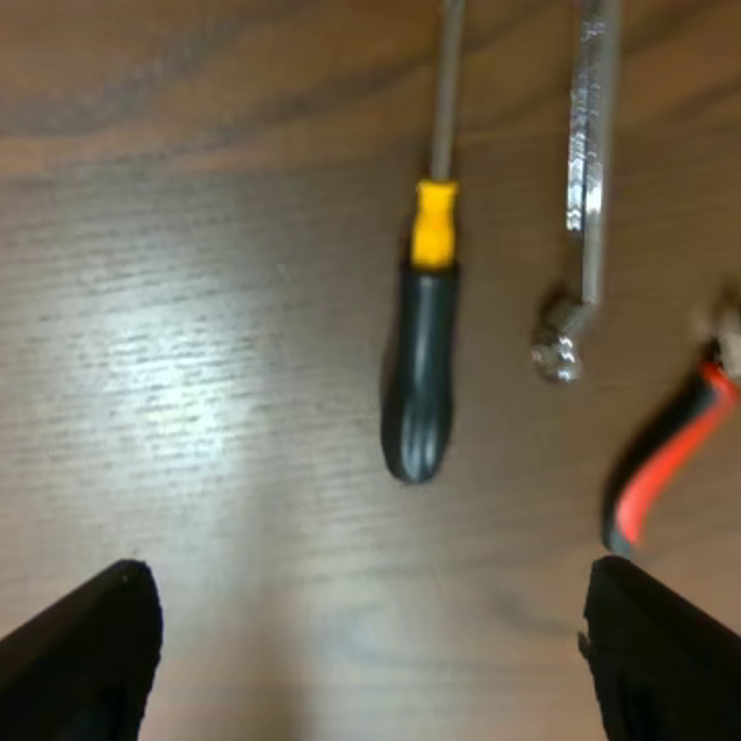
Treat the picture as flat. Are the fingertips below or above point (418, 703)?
In the picture, the fingertips are above point (418, 703).
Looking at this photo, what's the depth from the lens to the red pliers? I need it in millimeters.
Maybe 217 millimeters.
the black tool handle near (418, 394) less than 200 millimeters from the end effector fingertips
yes
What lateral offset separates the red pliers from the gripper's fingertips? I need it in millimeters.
Should be 123 millimeters right.
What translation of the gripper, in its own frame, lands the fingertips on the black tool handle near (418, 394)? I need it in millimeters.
Shift 17 millimeters right, 22 millimeters down and 112 millimeters forward.
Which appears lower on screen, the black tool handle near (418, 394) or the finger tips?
In the image, the finger tips appear lower than the black tool handle near (418, 394).
